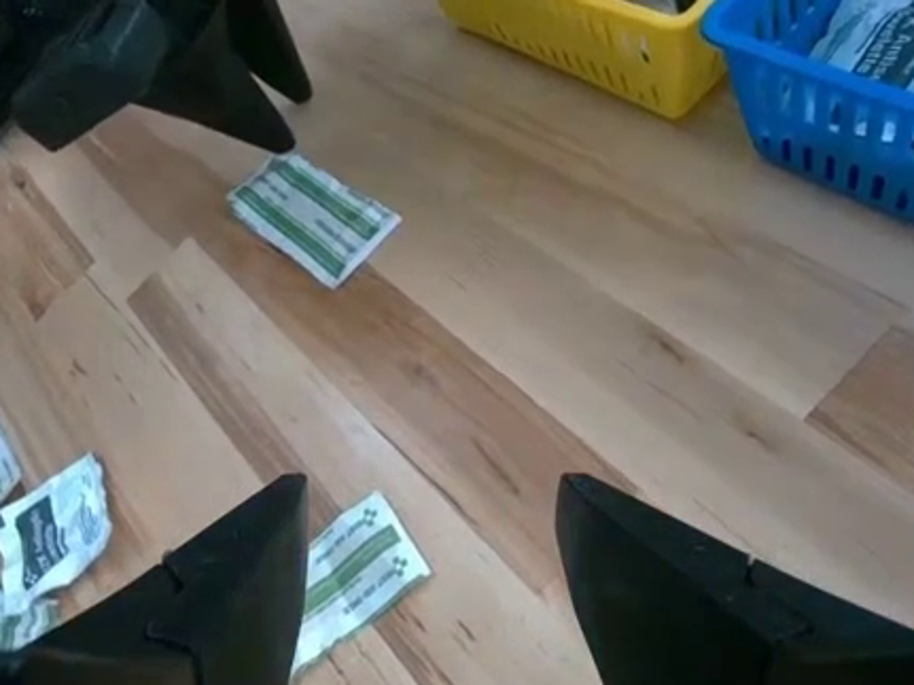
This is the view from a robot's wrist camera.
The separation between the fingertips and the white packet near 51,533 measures 0.23m.
